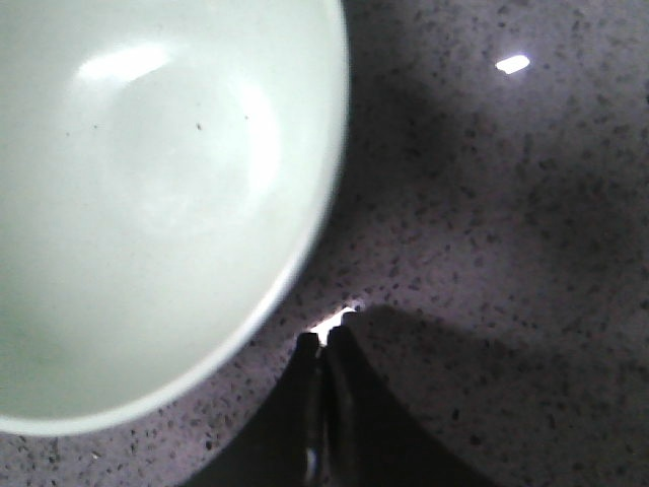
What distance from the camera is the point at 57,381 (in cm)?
11.0

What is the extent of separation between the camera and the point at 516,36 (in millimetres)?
137

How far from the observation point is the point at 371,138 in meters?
0.144

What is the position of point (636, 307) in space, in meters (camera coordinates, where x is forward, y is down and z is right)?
(0.125, 0.019, 0.078)

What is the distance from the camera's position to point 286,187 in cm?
13.8

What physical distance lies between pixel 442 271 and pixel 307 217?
6.3cm

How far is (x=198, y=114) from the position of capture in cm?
15.3

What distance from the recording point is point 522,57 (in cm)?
13.6

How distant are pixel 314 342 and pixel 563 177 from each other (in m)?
0.079

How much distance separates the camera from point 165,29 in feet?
0.495

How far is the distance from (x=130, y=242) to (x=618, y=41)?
146mm

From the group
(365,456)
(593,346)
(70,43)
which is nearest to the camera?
(365,456)

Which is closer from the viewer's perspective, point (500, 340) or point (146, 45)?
point (500, 340)

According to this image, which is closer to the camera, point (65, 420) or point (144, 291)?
point (65, 420)

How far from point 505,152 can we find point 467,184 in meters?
0.013

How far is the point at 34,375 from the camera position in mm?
112

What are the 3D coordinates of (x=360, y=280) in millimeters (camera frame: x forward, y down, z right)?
(142, 14, 11)

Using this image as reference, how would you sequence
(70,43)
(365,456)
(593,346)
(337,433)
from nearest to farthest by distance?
(365,456) → (337,433) → (593,346) → (70,43)

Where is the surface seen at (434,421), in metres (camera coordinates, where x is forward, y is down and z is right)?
(0.135, 0.051, 0.030)

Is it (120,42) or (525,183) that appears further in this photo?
(120,42)

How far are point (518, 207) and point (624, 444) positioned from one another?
0.063 m

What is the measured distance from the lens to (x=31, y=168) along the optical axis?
0.152m

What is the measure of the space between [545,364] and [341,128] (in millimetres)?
87
